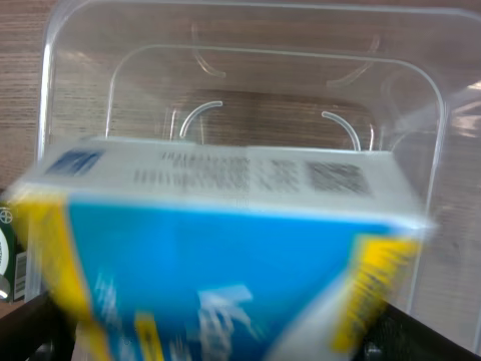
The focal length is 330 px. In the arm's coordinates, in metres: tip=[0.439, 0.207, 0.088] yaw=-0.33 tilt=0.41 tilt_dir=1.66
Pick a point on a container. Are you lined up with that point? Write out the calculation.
Container: pixel (366, 75)
Spot straight below the gripper: (214, 298)
Error right in the image: about 0.064 m
Error up in the image: about 0.085 m
Image right, in the arm's axes = (cos(yaw), sin(yaw)) = (cos(-0.33), sin(-0.33)) = (0.946, -0.324)
Image up, in the arm's axes = (-sin(yaw), cos(yaw)) = (0.324, 0.946)
Move = error right * image right + error up * image up = 0.064 * (0.946, -0.324) + 0.085 * (0.324, 0.946) = (0.088, 0.060) m
Goal = tip + move = (0.439, 0.207) + (0.088, 0.060) = (0.527, 0.267) m
Distance to move = sqrt(0.088^2 + 0.060^2) = 0.107 m
Lined up (within 0.02 m)? 0.107 >= 0.02, so no
